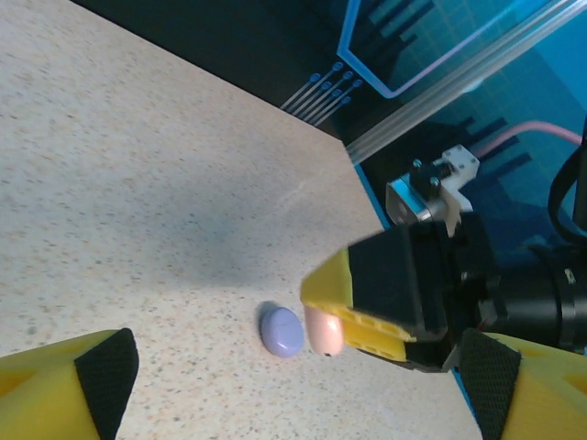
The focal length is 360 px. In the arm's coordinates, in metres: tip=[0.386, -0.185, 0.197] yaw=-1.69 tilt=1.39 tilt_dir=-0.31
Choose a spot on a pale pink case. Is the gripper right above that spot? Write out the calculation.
Pale pink case: pixel (323, 332)
Spot straight below the gripper: below the image
Offset right in the image ≈ 0.081 m
Offset up in the image ≈ 0.062 m
Image right, in the arm's axes = (cos(yaw), sin(yaw)) = (cos(-1.69), sin(-1.69)) = (-0.119, -0.993)
Image up, in the arm's axes = (-sin(yaw), cos(yaw)) = (0.993, -0.119)
Move = offset right × image right + offset up × image up = 0.081 × (-0.119, -0.993) + 0.062 × (0.993, -0.119) = (0.052, -0.088) m
Target = tip + move = (0.386, -0.185) + (0.052, -0.088) = (0.438, -0.273) m
Distance to move = √(0.052² + (-0.088)²) = 0.102 m
Lined up (within 0.02 m)? 0.102 ≥ 0.02, so no
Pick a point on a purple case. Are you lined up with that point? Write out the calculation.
Purple case: pixel (281, 330)
Spot straight below the gripper: below the image
Offset right in the image ≈ 0.151 m
Offset up in the image ≈ 0.137 m
Image right, in the arm's axes = (cos(yaw), sin(yaw)) = (cos(-1.69), sin(-1.69)) = (-0.119, -0.993)
Image up, in the arm's axes = (-sin(yaw), cos(yaw)) = (0.993, -0.119)
Move = offset right × image right + offset up × image up = 0.151 × (-0.119, -0.993) + 0.137 × (0.993, -0.119) = (0.118, -0.166) m
Target = tip + move = (0.386, -0.185) + (0.118, -0.166) = (0.504, -0.351) m
Distance to move = √(0.118² + (-0.166)²) = 0.204 m
Lined up (within 0.02 m)? 0.204 ≥ 0.02, so no
